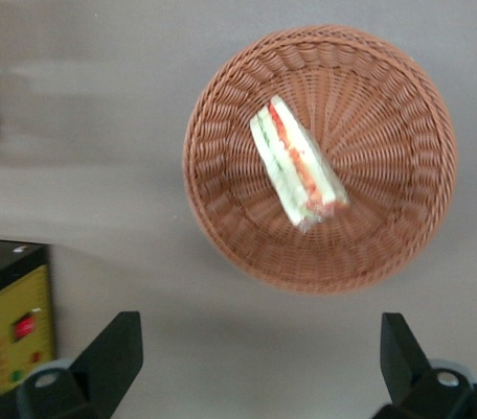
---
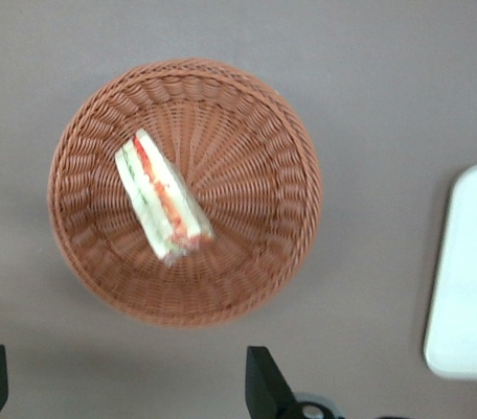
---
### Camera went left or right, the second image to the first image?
Left.

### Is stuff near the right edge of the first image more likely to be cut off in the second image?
No.

